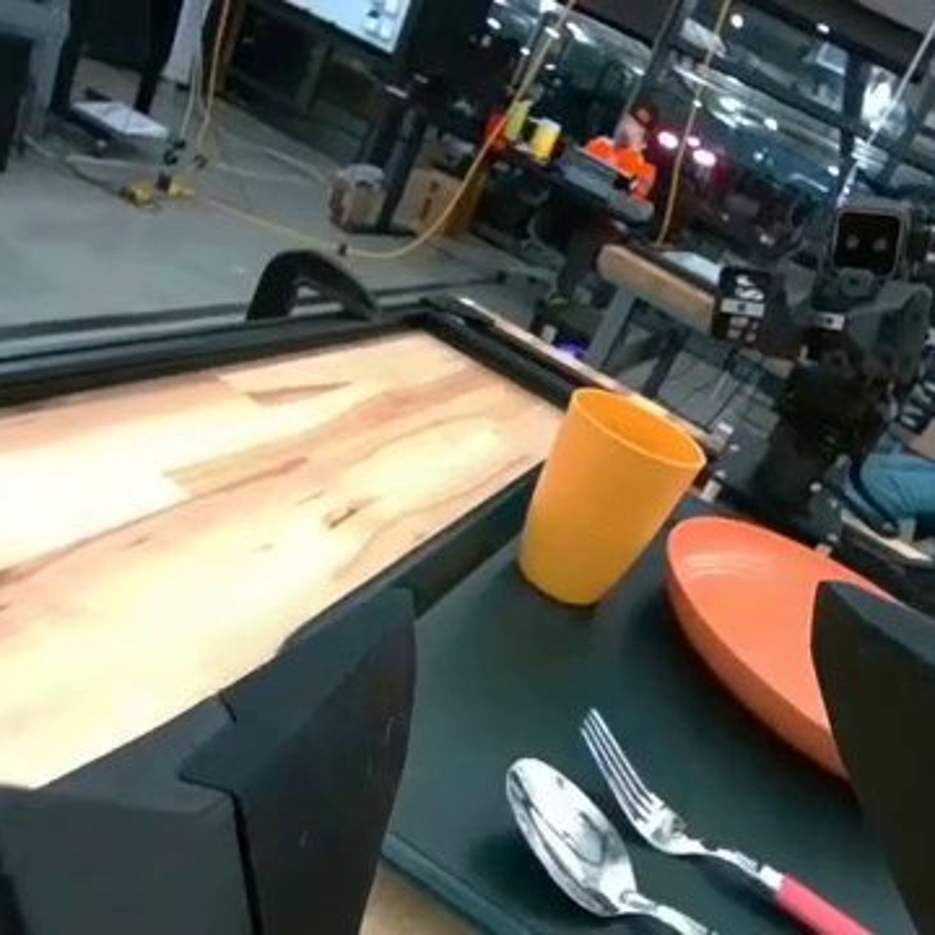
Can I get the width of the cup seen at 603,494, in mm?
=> 70 millimetres
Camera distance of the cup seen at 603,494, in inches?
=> 16.9 inches
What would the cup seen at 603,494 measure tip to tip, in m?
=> 0.122 metres
